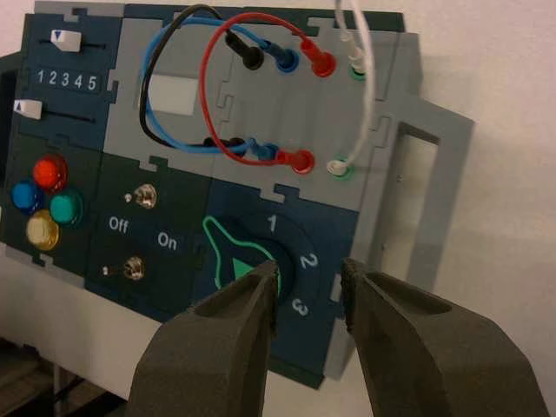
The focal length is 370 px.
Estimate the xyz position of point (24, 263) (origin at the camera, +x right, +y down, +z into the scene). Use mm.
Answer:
(-218, 48, 321)

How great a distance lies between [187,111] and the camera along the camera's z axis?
24.8cm

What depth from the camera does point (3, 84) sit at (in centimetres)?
32.5

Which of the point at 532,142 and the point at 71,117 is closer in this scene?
the point at 532,142

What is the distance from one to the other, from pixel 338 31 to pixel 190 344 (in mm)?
189

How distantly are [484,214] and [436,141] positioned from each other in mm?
94

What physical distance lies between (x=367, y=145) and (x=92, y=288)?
0.232 m

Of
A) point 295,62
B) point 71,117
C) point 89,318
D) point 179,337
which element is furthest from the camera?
point 89,318

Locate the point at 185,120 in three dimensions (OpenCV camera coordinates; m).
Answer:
(-0.062, -0.059, 0.249)

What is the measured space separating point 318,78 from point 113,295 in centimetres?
21.4

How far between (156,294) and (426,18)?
27.7 centimetres

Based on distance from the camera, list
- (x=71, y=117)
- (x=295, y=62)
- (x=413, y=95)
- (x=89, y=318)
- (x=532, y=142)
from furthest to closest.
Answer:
(x=89, y=318), (x=71, y=117), (x=532, y=142), (x=295, y=62), (x=413, y=95)

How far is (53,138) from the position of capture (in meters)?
0.299

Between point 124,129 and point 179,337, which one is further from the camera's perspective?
point 124,129

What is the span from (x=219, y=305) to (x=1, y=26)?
54.3 centimetres

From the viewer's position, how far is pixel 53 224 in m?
0.299

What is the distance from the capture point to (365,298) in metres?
0.109

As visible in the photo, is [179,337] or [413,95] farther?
[413,95]

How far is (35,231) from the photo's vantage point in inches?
11.75

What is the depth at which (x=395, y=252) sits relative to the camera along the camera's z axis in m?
0.262

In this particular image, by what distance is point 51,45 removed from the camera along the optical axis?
0.975 feet

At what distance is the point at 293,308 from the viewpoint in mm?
220

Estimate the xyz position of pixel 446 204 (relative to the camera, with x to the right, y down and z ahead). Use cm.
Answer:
(8.5, -0.2, 18.5)
